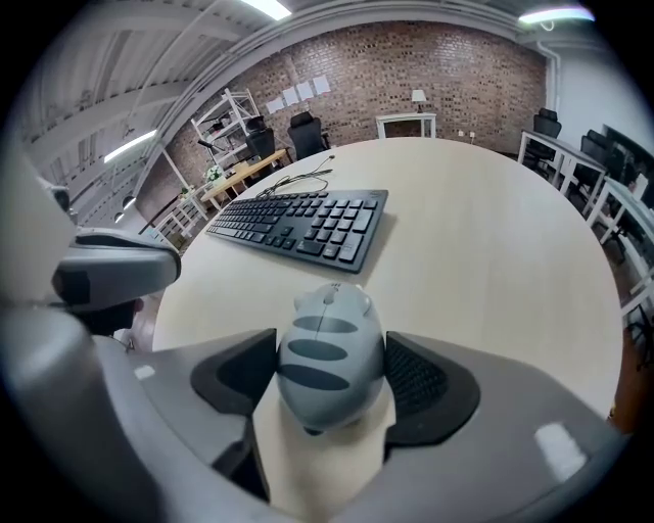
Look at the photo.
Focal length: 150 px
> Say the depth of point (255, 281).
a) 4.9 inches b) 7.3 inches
b
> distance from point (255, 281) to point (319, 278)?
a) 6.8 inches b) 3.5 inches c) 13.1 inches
b
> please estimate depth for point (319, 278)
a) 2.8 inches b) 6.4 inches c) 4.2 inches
b
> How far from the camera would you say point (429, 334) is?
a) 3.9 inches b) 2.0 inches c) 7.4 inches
a
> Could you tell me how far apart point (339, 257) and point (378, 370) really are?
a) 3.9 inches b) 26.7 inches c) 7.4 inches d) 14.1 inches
a
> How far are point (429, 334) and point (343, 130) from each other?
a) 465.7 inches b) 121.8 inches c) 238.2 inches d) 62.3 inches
b
